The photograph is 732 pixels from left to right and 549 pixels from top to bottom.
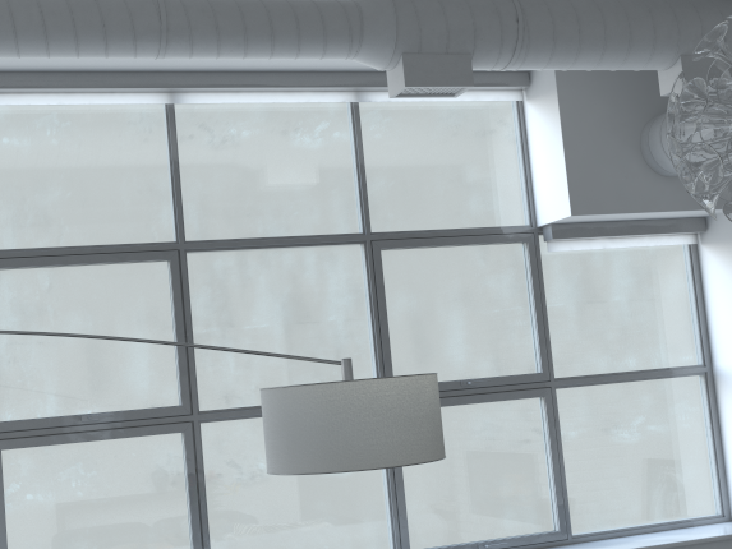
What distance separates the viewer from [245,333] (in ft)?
74.3

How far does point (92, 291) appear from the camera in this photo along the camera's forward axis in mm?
20851

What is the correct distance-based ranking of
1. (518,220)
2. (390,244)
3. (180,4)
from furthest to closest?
(518,220)
(390,244)
(180,4)

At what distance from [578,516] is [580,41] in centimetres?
2280

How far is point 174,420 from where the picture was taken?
496cm

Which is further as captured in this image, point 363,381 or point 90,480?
point 90,480

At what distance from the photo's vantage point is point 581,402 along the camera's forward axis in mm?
26795

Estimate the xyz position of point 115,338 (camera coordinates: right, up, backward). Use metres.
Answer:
(-0.64, -0.17, -2.87)

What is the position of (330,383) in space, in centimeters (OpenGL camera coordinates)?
(-8, -24, -254)

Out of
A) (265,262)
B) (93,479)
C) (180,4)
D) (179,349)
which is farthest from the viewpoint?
(265,262)

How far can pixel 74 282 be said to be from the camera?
20590 mm

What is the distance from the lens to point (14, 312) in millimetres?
18763

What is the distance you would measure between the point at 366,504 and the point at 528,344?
5645 mm

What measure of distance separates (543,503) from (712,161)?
24.1 m

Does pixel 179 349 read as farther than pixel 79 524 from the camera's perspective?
No

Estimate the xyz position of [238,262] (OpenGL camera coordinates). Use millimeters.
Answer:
(-2540, 240, -22371)

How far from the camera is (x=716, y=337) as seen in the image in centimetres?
598

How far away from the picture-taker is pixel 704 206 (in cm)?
262

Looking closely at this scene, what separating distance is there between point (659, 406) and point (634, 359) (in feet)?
6.21

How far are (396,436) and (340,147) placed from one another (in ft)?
75.3

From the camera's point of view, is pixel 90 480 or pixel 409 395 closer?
pixel 409 395

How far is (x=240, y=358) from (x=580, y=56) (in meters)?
18.4

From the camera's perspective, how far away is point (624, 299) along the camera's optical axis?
27.2m
